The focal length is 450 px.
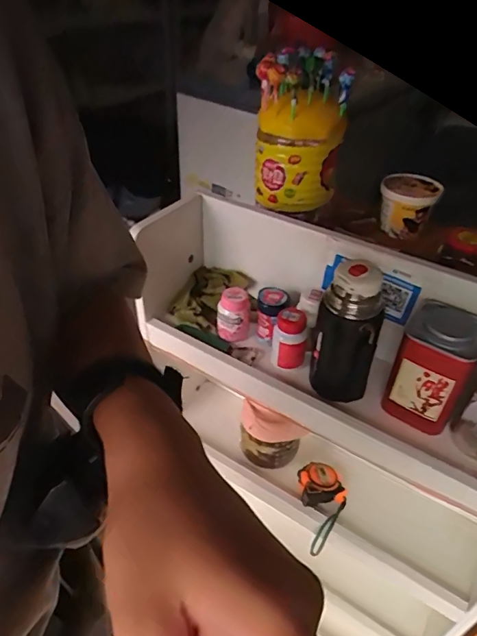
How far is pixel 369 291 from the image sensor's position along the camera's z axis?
0.487 m

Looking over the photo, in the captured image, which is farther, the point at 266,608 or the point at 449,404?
the point at 449,404

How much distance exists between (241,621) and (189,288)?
598 millimetres

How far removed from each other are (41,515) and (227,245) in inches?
20.96

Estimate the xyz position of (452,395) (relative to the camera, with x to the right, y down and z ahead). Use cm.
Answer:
(24.6, 8.9, 52.2)

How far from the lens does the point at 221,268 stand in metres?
0.728

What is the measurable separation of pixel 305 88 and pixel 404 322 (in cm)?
35.7

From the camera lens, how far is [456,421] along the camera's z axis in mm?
544

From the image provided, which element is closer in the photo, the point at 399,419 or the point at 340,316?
the point at 340,316

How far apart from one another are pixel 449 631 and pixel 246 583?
2.401 feet

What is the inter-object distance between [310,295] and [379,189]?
29.7 centimetres

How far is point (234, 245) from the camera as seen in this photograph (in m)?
0.701

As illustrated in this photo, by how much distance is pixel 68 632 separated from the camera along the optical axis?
254 millimetres

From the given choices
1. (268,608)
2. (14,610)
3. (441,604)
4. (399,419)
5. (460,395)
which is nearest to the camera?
(268,608)

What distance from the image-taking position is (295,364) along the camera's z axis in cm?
64.8

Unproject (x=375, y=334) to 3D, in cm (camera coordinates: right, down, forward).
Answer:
(15.4, 1.8, 50.9)

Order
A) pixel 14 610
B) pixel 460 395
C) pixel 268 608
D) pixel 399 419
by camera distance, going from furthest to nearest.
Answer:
1. pixel 399 419
2. pixel 460 395
3. pixel 14 610
4. pixel 268 608

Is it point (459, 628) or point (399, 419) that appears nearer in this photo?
point (399, 419)

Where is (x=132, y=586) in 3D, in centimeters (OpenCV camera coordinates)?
(-3.4, 8.6, 14.5)

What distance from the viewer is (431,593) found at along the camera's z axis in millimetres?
651

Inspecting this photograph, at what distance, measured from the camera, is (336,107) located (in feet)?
2.112

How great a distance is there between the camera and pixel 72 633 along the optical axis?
10.11 inches

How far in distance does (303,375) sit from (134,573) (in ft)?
1.672
